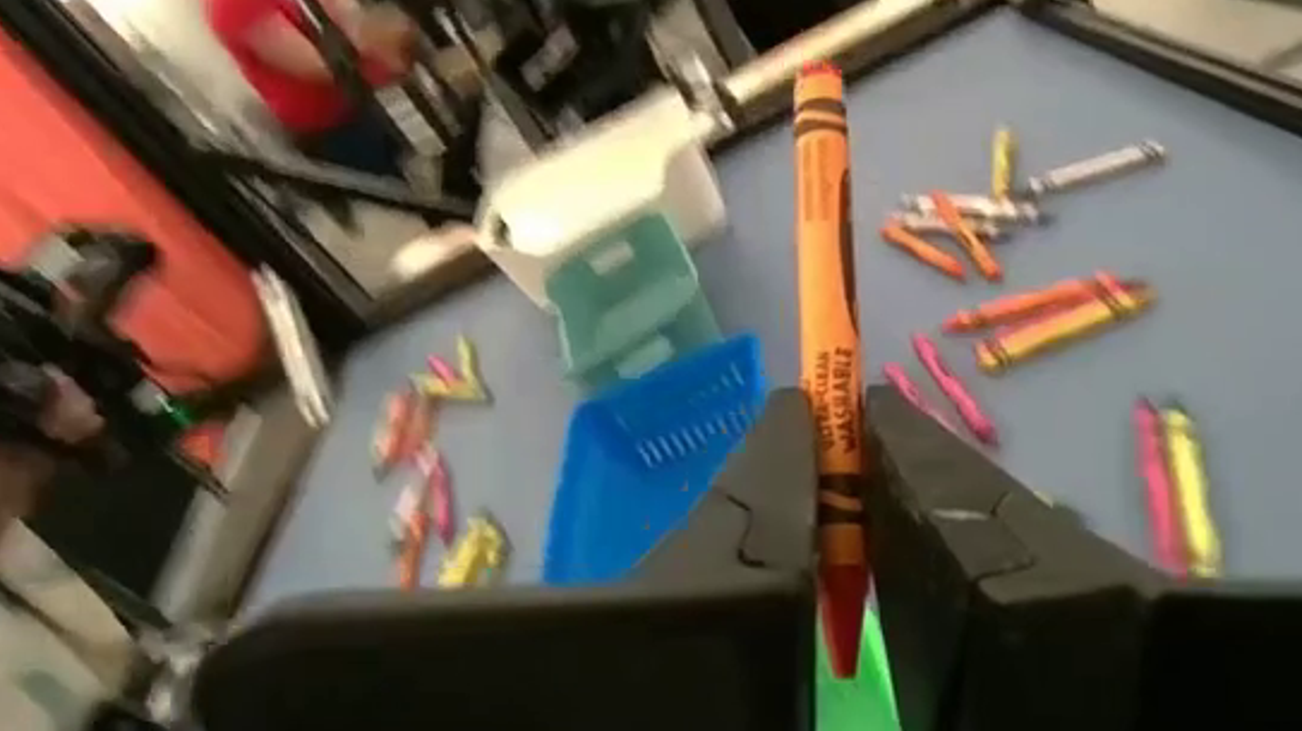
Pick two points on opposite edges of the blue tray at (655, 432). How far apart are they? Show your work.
Physical size ≈ 14.4 cm
Opposite edges: (544, 549), (754, 339)
Size in the image = √((754 - 544)² + (549 - 339)²) = 297 px
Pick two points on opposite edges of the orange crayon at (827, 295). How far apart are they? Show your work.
Physical size ≈ 8.8 cm
Opposite edges: (816, 63), (845, 676)
Size in the image = √((845 - 816)² + (676 - 63)²) = 614 px
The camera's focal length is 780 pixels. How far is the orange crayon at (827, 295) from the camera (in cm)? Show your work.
Distance = focal length · physical size / size in the image = 780 · 8.8 / 614 = 11.2 cm
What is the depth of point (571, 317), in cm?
56.3
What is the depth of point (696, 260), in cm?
61.9
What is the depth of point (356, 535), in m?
0.529
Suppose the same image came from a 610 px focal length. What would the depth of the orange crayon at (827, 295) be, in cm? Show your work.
Distance = focal length · physical size / size in the image = 610 · 8.8 / 614 = 8.7 cm
